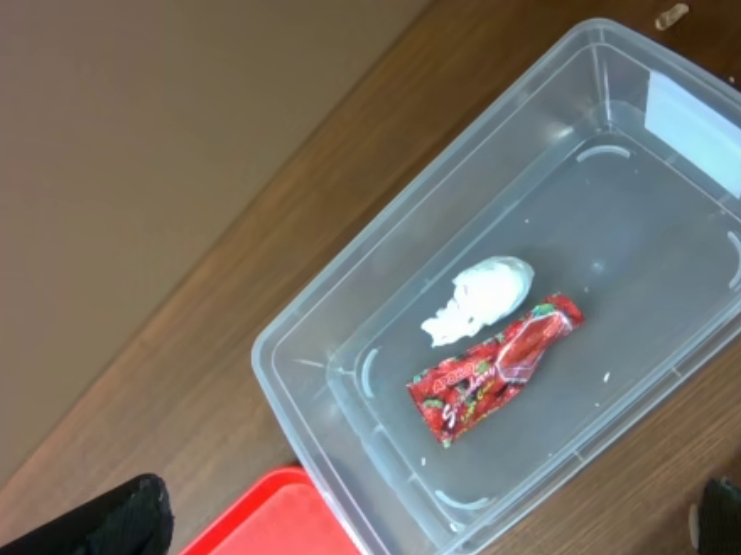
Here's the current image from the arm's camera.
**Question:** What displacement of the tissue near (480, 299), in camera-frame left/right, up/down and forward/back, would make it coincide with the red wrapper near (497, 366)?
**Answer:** Right by 1.2 centimetres, down by 4.8 centimetres and back by 0.2 centimetres.

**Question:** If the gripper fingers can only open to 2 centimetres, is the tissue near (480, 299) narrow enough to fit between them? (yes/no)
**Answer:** No.

